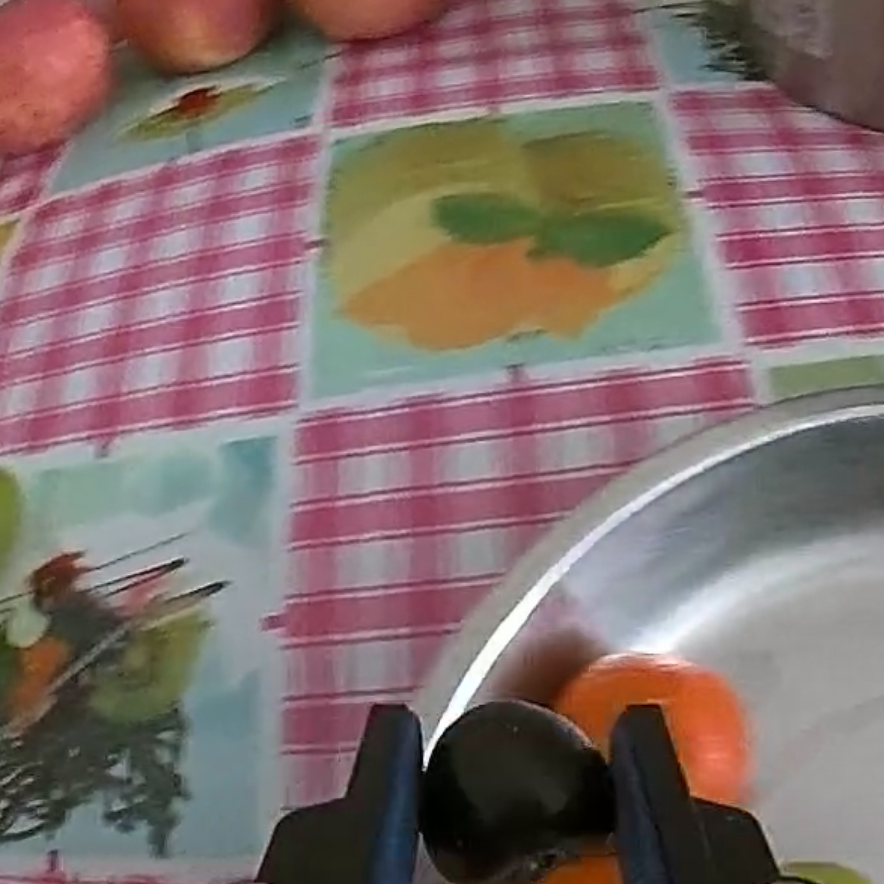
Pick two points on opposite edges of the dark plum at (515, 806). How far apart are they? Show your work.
Actual span ≈ 2.4 cm
Endpoints: (470, 710), (545, 868)
Apparent span = √((545 - 470)² + (868 - 710)²) = 175 px
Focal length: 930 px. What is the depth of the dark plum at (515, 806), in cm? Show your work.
Depth = focal length · actual span / apparent span = 930 · 2.4 / 175 = 12.8 cm
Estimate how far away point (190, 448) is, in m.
0.25
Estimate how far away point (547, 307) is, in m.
0.26
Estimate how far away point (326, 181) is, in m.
0.30
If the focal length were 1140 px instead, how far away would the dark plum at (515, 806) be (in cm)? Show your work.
Depth = focal length · actual span / apparent span = 1140 · 2.4 / 175 = 15.6 cm
